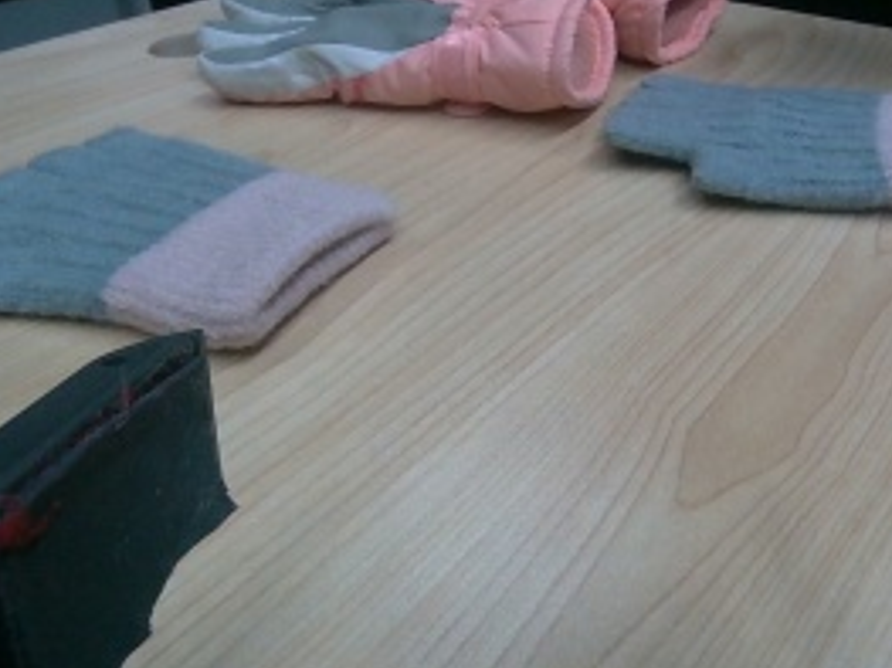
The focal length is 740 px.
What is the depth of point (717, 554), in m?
0.150
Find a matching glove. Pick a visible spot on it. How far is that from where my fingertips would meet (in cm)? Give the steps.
Where the fingertips would meet: pixel (557, 388), depth ≈ 11.4 cm
Matching glove: pixel (503, 42), depth ≈ 30.1 cm
Forward = object depth - fingertip depth = 30.1 - 11.4 = 18.7 cm
Right of the fingertips ≈ -0.6 cm
Down from the fingertips ≈ -12.9 cm
Total distance = sqrt(forward^2 + right^2 + down^2) = sqrt(18.7^2 + (-0.6)^2 + (-12.9)^2) = 22.7 cm
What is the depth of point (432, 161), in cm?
29.7
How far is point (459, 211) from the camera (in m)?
0.263
